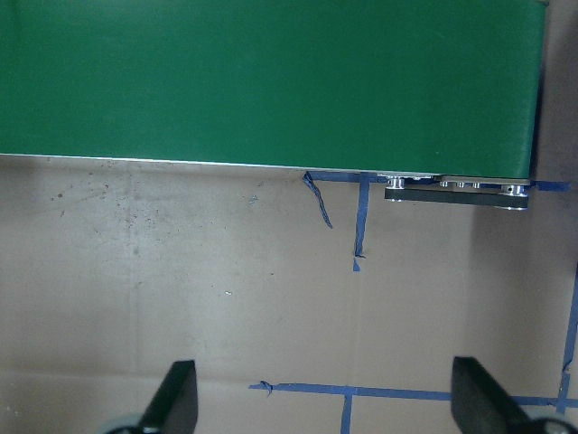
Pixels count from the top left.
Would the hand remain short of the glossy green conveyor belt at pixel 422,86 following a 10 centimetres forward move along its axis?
Yes.
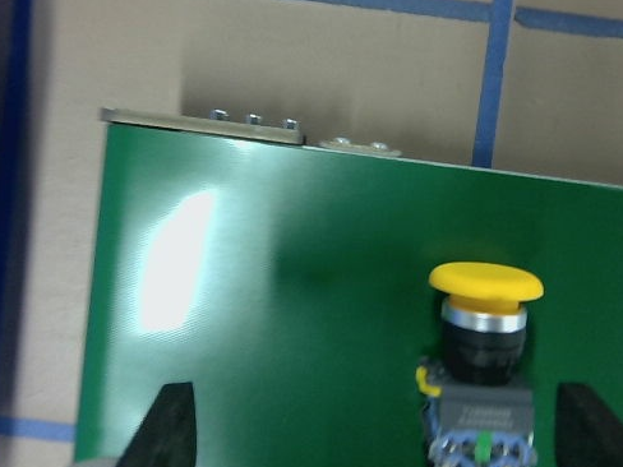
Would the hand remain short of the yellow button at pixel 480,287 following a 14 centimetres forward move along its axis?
No.
